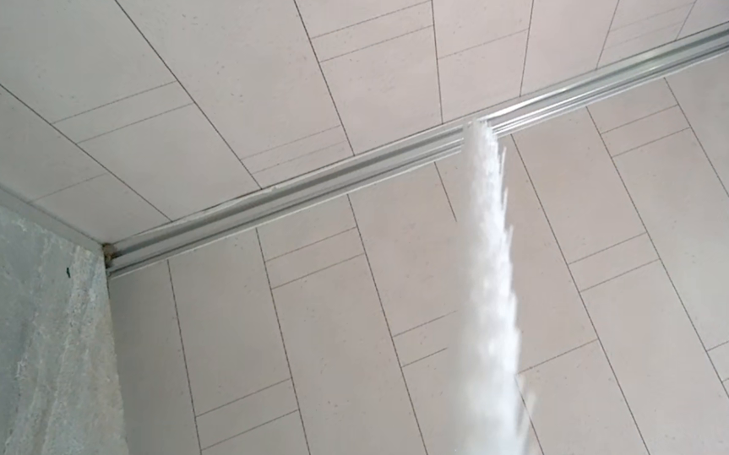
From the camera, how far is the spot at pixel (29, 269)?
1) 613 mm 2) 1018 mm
1
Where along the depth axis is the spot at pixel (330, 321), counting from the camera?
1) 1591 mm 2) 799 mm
2
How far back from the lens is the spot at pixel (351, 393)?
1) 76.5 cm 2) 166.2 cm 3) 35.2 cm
1
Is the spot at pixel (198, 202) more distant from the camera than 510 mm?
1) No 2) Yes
2
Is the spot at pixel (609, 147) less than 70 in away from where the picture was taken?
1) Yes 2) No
1
